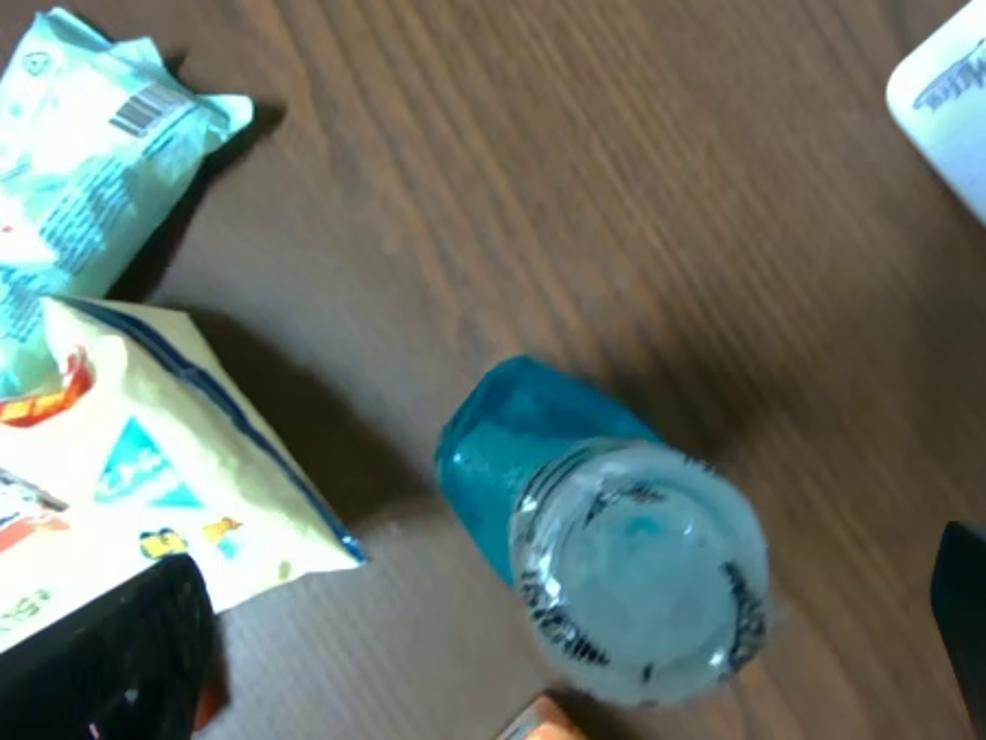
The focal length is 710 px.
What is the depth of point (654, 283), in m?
0.272
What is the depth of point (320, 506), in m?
0.220
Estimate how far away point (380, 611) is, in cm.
25.2
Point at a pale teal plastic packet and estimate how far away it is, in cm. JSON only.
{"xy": [25, 226], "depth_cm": 22.4}
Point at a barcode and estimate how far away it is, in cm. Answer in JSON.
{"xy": [156, 101], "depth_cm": 24.4}
